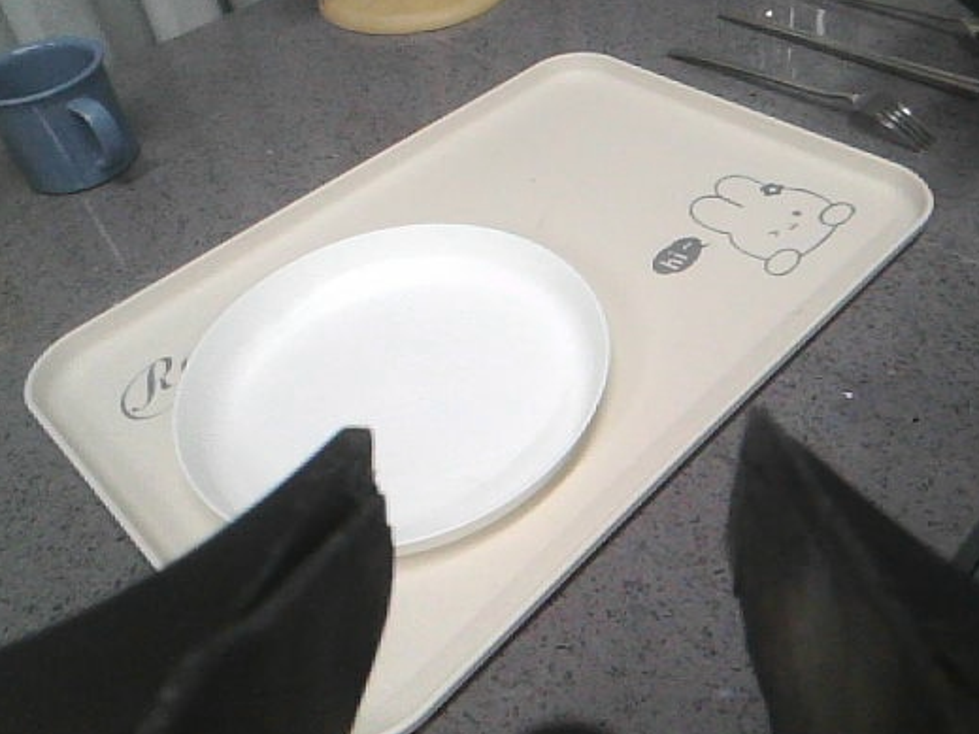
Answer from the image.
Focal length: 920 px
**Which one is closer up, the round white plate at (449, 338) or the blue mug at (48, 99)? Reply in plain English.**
Comparing the round white plate at (449, 338) with the blue mug at (48, 99), the nearer to the camera is the round white plate.

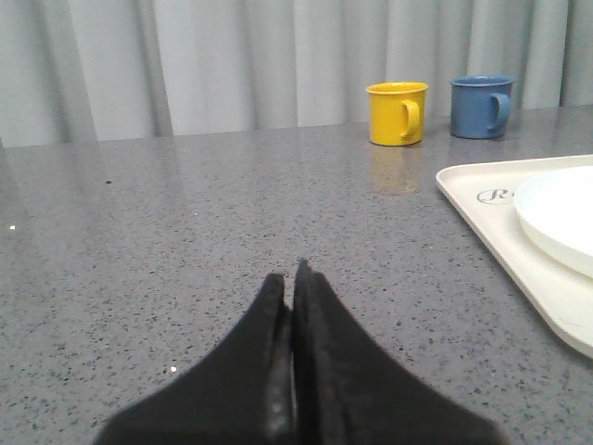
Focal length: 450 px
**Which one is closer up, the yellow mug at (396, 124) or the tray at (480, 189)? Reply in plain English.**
Comparing the yellow mug at (396, 124) with the tray at (480, 189), the nearer to the camera is the tray.

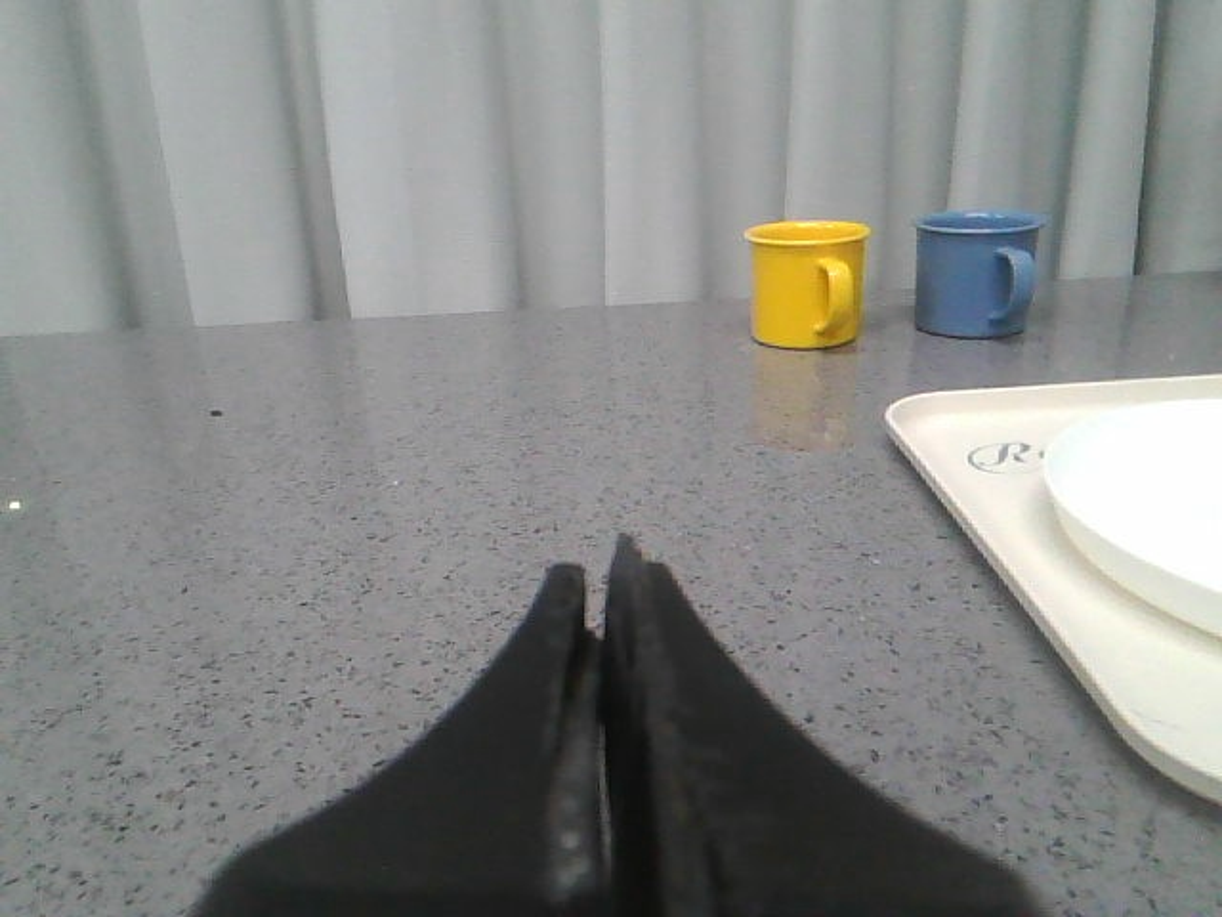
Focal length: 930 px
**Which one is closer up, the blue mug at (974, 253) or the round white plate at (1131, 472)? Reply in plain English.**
Comparing the blue mug at (974, 253) with the round white plate at (1131, 472), the nearer to the camera is the round white plate.

